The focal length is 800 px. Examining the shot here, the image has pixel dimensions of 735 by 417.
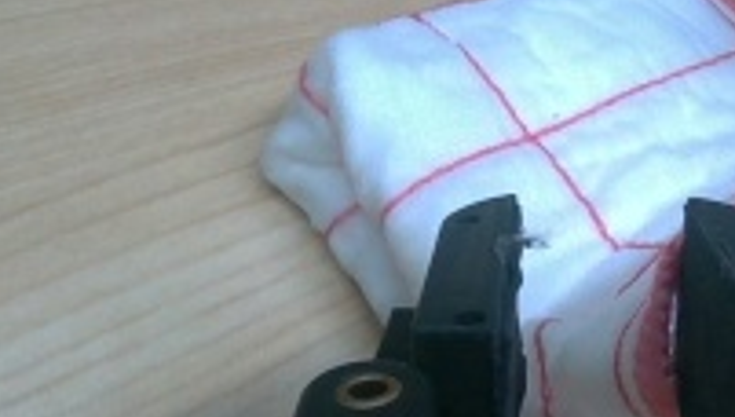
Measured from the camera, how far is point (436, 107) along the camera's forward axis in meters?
0.162

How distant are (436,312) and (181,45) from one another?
0.474 feet

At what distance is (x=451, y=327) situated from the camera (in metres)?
0.075

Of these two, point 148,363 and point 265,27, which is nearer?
point 148,363

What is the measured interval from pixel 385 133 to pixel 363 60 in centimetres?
1.7

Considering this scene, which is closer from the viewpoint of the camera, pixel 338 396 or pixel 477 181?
pixel 338 396

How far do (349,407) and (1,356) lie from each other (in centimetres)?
10.0

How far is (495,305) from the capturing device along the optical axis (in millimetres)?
79

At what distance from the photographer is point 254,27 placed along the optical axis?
21.2 cm

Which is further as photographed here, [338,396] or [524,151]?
[524,151]

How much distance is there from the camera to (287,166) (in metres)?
0.173

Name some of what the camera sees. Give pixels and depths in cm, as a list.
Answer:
- cloth [612,257]: 15.2 cm

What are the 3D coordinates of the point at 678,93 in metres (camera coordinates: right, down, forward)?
(0.076, -0.029, 0.186)

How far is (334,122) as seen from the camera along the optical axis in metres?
0.160

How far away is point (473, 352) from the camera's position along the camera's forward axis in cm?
7.5

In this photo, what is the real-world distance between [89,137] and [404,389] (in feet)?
0.429

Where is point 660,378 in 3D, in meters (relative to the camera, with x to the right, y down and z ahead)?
(0.040, 0.023, 0.102)

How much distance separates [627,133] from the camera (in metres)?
0.175
